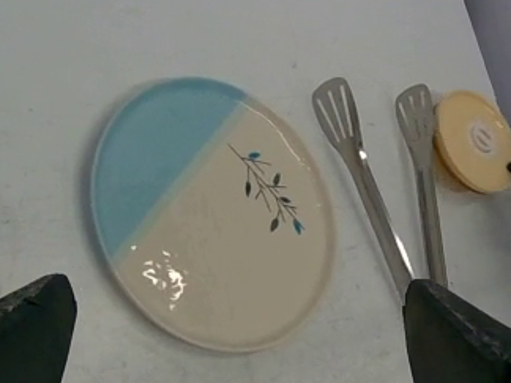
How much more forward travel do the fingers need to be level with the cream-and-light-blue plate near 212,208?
213 mm
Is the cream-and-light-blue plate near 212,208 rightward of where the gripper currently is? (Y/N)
N
